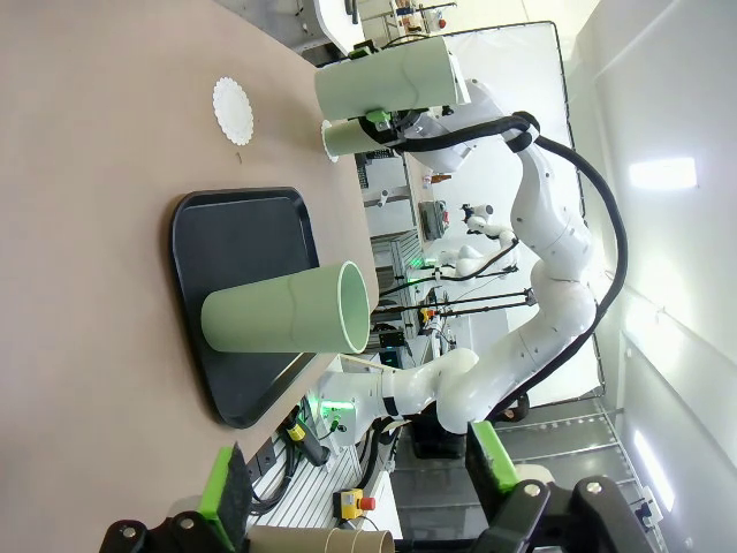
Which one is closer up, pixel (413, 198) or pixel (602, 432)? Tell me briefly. It's pixel (413, 198).
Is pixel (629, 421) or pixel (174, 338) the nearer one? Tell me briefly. Pretty sure it's pixel (174, 338).
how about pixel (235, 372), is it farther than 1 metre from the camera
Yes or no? No
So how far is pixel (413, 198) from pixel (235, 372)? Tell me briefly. I'd say 1.87 metres.
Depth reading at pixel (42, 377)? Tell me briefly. That's 0.22 metres.
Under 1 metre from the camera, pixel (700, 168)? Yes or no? No
